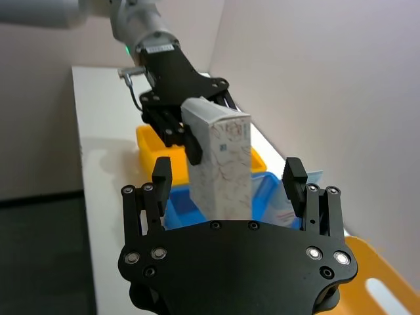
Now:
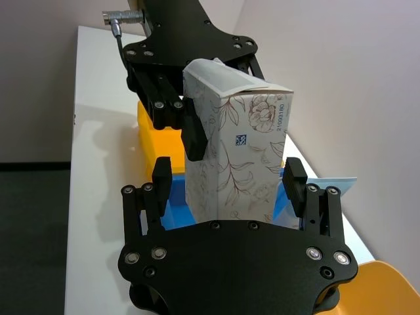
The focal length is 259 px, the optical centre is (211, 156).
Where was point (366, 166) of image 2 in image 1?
[337, 163]
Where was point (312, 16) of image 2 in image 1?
[277, 40]
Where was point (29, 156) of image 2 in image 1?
[30, 190]
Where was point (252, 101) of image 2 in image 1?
[226, 124]
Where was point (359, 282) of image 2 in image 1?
hidden
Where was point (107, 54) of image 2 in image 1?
[102, 89]
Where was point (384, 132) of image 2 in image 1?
[346, 132]
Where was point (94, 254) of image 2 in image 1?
[115, 260]
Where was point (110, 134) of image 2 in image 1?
[114, 160]
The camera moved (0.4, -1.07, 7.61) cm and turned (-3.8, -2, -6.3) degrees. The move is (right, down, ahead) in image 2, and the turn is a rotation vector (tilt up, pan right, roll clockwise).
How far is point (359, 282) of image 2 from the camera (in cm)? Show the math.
Match in image 1: hidden, so can't triangulate
Estimated depth ≈ 33.9 cm
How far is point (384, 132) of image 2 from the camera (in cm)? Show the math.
Match in image 1: (346, 132)
Lens distortion: small
Corrected for the turn = (346, 132) rotated by (3.8, 2, 6.3) degrees = (361, 130)
Parallax in x = 361 - 384 = -23 px
Pixels from centre = 361 - 211 = 150 px
Depth = (focal length × move right - pixels from centre × move ahead) / parallax = (259 × 0.4 - 150 × 7.61) / (-23) = (103.6 - 1141.5) / (-23) = -1037.9 / (-23) = 45.1 cm
